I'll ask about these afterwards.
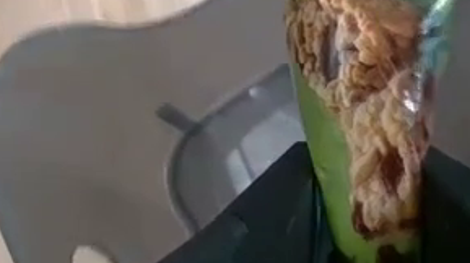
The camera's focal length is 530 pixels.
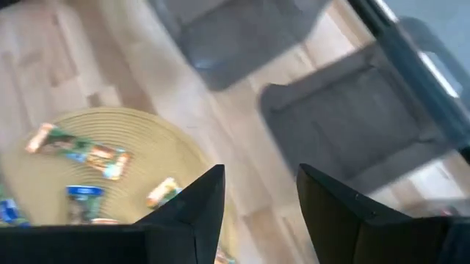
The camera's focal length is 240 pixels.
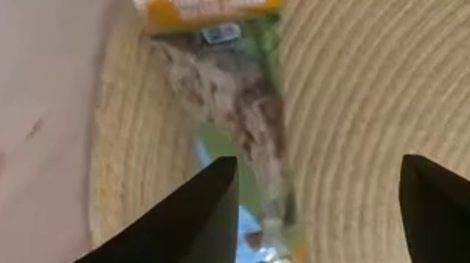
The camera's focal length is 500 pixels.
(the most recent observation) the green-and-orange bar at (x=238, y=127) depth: 150 mm.
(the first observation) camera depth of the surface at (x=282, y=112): 183 mm.
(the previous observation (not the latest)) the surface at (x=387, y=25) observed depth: 320 mm.
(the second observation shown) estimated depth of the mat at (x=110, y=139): 325 mm.
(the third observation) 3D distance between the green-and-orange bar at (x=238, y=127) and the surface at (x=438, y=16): 80 mm.
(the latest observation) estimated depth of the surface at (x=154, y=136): 168 mm.
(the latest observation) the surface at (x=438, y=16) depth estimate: 165 mm.
